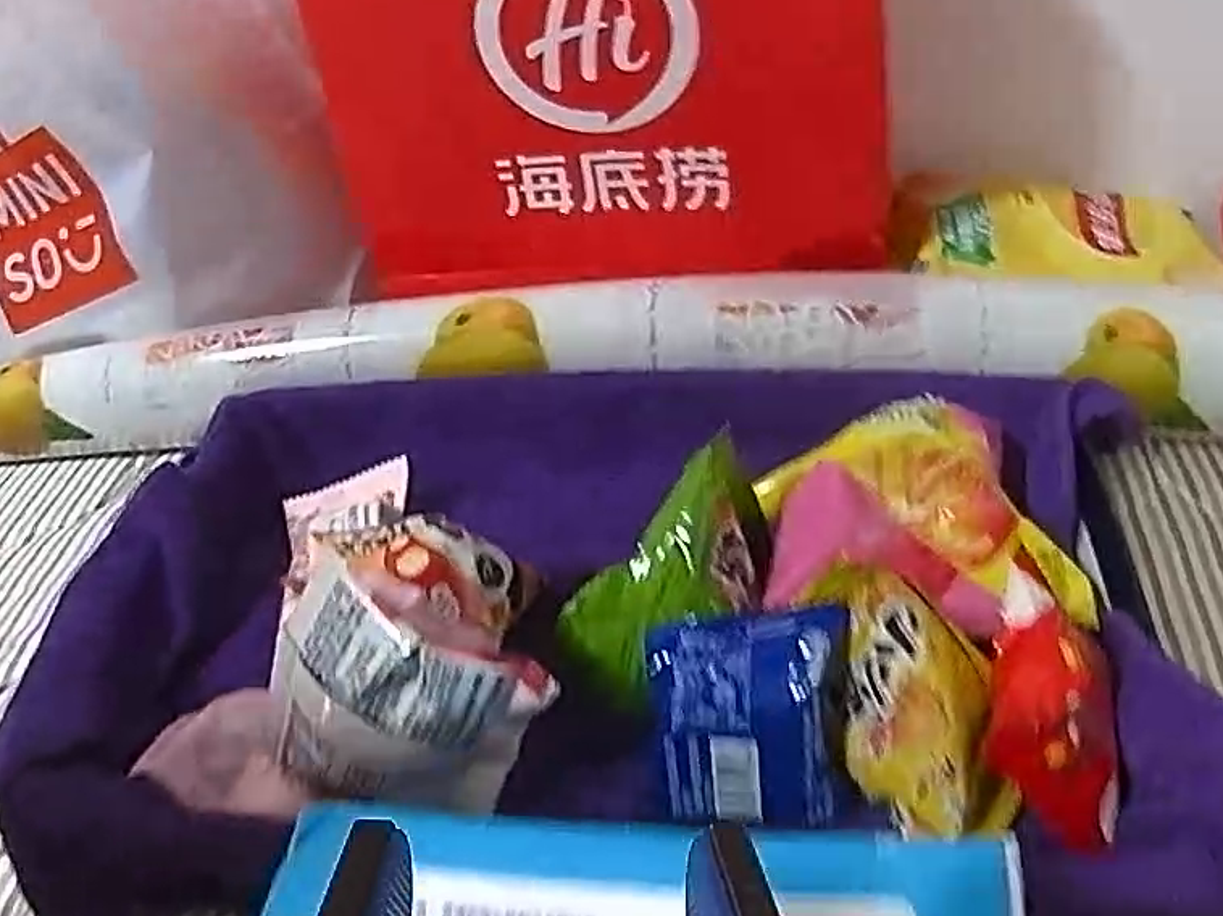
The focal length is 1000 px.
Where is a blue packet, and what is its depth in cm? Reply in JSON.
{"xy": [749, 691], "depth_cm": 23.9}
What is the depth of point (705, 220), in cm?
37.5
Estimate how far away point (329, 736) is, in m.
0.24
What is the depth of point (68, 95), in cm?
34.2
